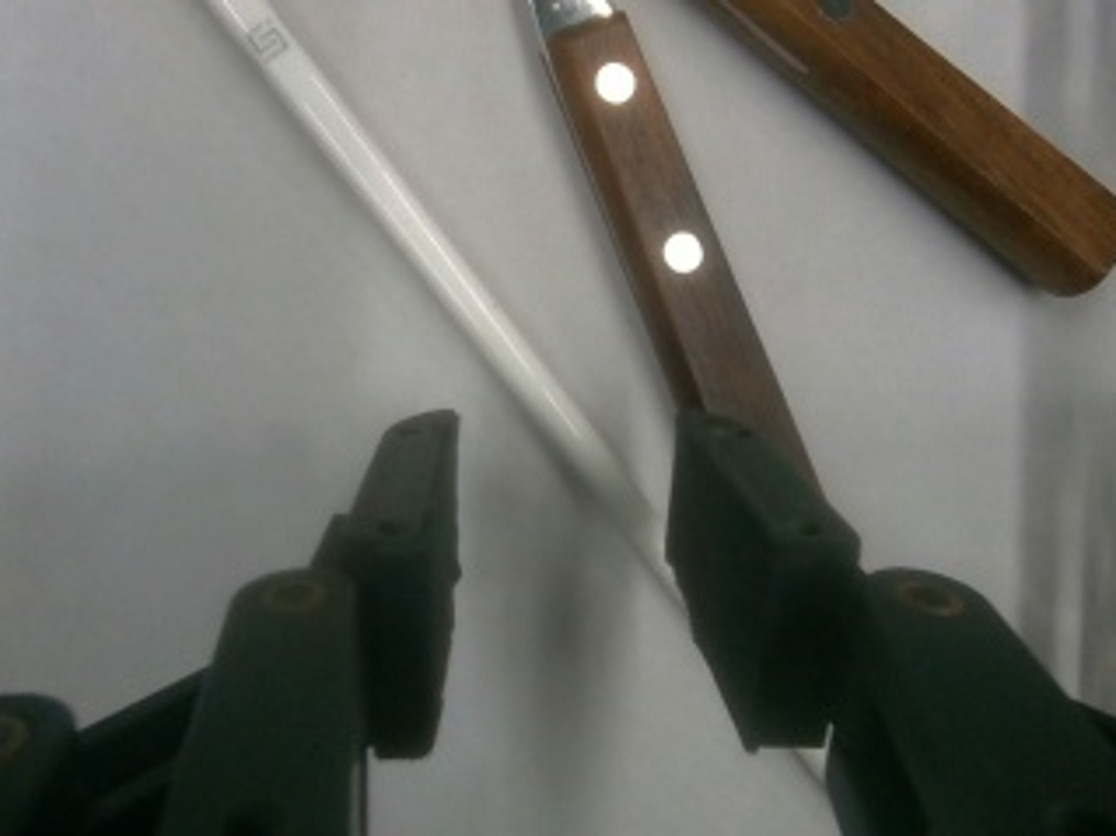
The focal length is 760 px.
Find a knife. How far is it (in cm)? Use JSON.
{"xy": [694, 313], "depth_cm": 11.3}
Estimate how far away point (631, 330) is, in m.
0.123
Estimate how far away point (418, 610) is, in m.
0.070
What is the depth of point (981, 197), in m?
0.118
